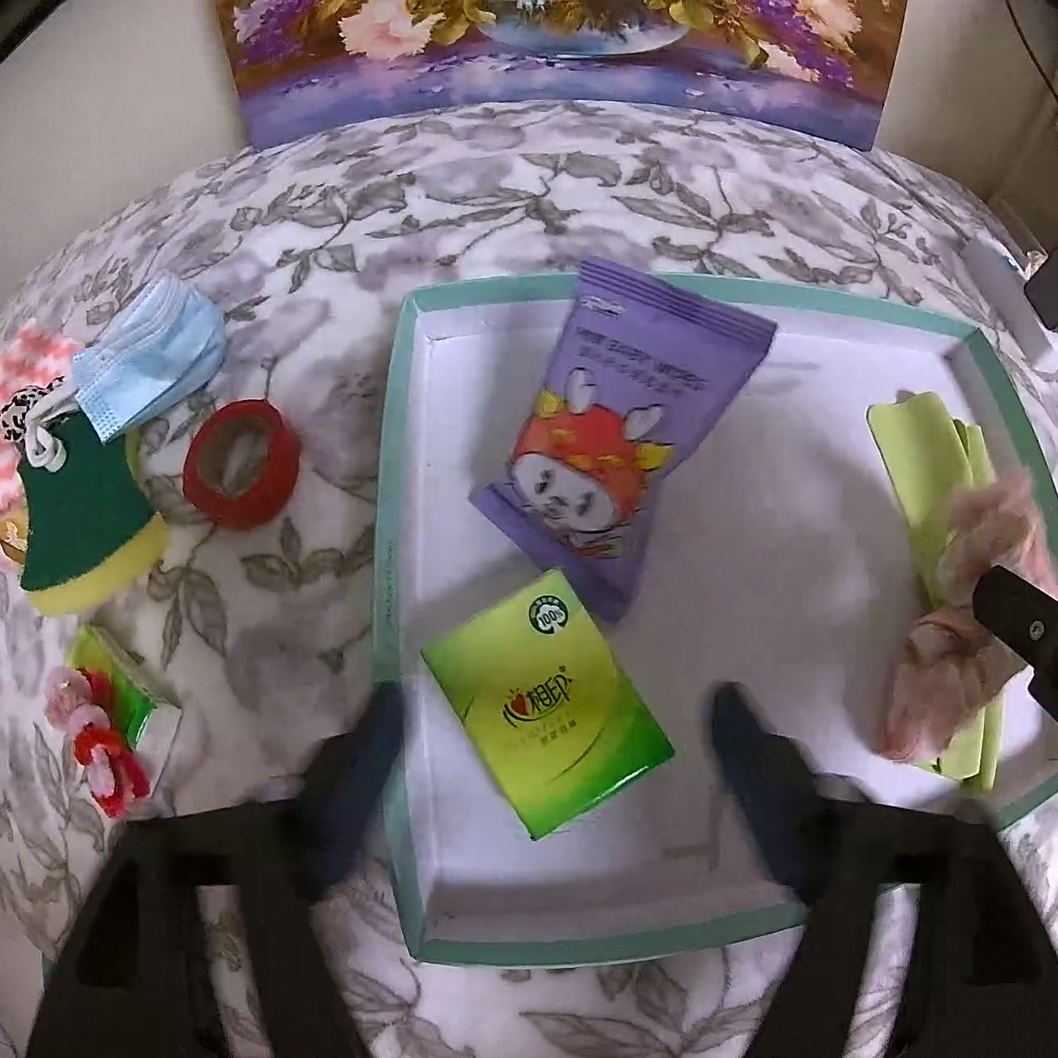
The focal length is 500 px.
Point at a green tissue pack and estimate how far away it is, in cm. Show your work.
Position in the image: (535, 684)
Edges: (476, 747), (615, 660)
Size in pixels = sqrt((615 - 476)**2 + (747 - 660)**2) = 164 px
True size ~ 4.5 cm
Depth = focal length * true size / size in pixels = 500 * 4.5 / 164 = 13.7 cm
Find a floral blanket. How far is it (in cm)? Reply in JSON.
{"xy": [309, 240], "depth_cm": 23.0}
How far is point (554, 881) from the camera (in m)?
0.137
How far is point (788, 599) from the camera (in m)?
0.163
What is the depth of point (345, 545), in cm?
17.3
